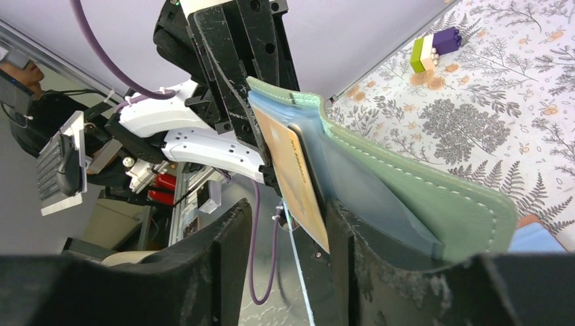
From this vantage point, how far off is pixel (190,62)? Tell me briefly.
Pixel (190,62) lies at roughly 29.9 cm from the camera.
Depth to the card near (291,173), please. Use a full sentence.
The camera's distance to the card near (291,173) comes out to 16.0 cm.
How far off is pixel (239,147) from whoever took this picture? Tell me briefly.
The camera sees pixel (239,147) at a depth of 52.2 cm.
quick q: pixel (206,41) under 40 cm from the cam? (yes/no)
yes
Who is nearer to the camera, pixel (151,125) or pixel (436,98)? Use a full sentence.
Comparing pixel (151,125) and pixel (436,98), the smaller distance from the camera belongs to pixel (151,125).
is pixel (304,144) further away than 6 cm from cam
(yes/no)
yes
